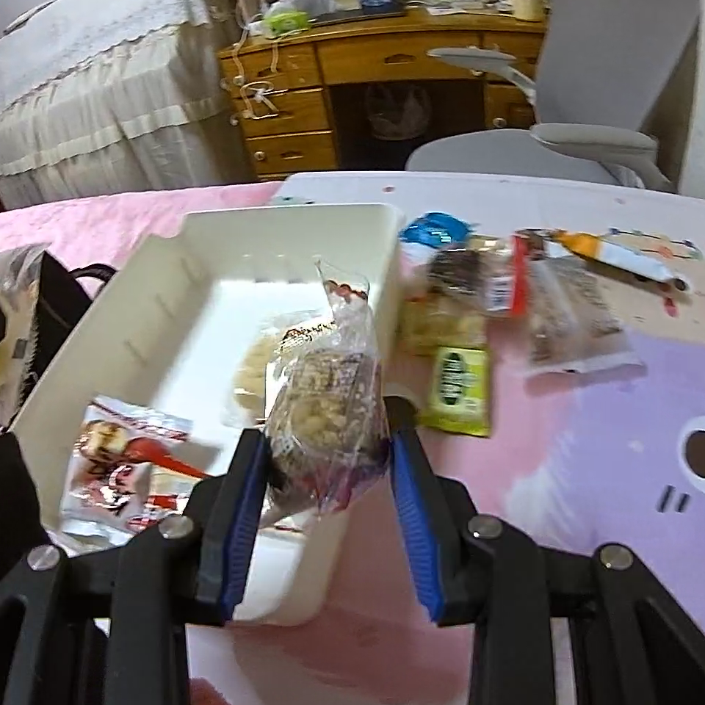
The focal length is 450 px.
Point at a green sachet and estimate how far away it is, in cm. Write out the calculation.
Pixel: (455, 392)
Endpoints: (430, 389), (490, 393)
Apparent size = sqrt((490 - 430)^2 + (393 - 389)^2) = 60 px
Physical size: about 4.2 cm
Depth = focal length * physical size / apparent size = 450 * 4.2 / 60 = 31.5 cm
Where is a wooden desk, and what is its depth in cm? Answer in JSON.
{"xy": [364, 62], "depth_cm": 115.3}
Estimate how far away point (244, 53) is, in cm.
120.8
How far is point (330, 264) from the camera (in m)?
0.411
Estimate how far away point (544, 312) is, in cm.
30.1
